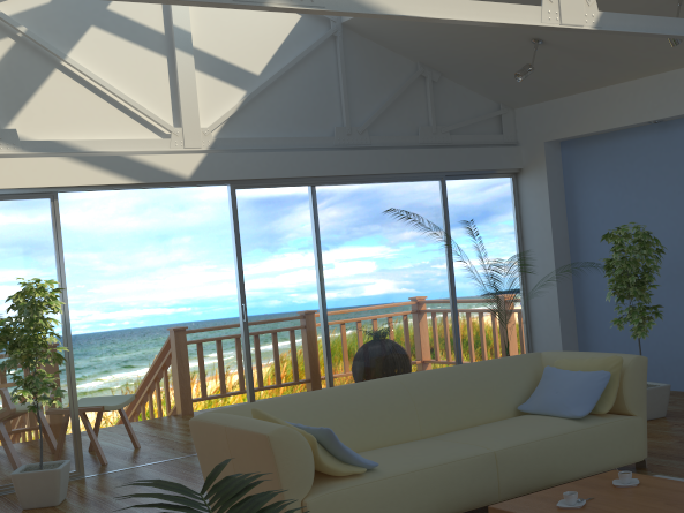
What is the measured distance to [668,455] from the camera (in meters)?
5.95

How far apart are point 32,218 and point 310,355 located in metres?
2.35

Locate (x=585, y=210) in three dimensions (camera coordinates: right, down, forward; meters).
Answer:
(2.15, -0.41, 8.94)

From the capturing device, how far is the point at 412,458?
4920mm

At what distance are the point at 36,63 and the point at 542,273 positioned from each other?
4.64 metres

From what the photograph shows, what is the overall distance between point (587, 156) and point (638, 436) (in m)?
3.83

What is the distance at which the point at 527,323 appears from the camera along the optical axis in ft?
30.7

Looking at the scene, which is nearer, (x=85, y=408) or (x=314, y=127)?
(x=85, y=408)

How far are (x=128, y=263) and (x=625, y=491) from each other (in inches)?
414

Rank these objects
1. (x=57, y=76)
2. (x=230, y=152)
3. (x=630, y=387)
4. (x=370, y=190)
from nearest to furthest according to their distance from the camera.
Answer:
(x=630, y=387) → (x=57, y=76) → (x=230, y=152) → (x=370, y=190)

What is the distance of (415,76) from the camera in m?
8.74

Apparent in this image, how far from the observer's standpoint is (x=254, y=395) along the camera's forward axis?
7.83 metres

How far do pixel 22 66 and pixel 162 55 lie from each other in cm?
101

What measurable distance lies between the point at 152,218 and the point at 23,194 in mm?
7157

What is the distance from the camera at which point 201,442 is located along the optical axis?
506 cm

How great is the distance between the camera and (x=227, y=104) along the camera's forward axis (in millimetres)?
7868

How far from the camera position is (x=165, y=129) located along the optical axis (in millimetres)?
7571

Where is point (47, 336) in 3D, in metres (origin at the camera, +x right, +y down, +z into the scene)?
(-1.99, 0.54, 7.11)

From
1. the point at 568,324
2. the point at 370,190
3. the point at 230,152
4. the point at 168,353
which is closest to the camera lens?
the point at 230,152

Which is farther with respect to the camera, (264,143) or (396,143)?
(396,143)

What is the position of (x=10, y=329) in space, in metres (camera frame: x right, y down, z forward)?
(-2.05, 0.45, 6.49)

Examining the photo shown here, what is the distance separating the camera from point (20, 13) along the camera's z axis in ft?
23.3
